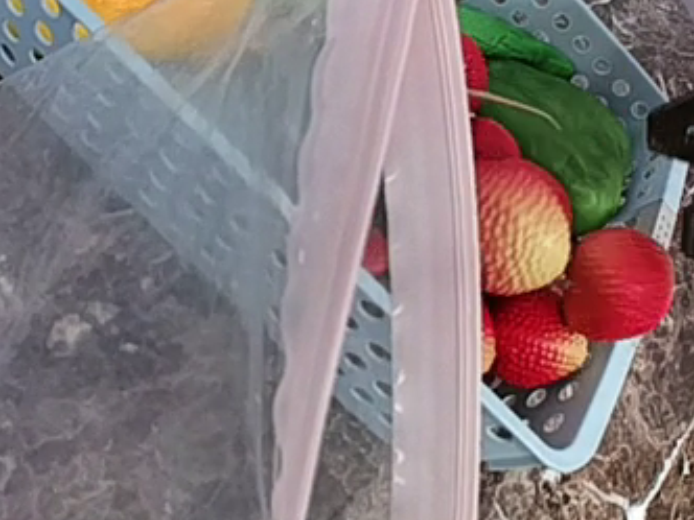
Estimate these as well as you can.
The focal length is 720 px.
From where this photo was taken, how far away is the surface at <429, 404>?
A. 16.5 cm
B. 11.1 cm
B. 11.1 cm
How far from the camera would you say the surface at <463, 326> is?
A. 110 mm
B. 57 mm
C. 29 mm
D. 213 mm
A. 110 mm
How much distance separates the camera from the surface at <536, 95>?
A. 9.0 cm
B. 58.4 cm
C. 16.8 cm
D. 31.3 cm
D. 31.3 cm
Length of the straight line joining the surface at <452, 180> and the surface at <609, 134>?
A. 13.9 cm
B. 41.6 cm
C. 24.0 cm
C. 24.0 cm
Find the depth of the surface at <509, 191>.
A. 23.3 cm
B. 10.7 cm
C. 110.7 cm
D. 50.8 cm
A. 23.3 cm
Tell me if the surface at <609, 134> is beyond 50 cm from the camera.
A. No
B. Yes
A. No
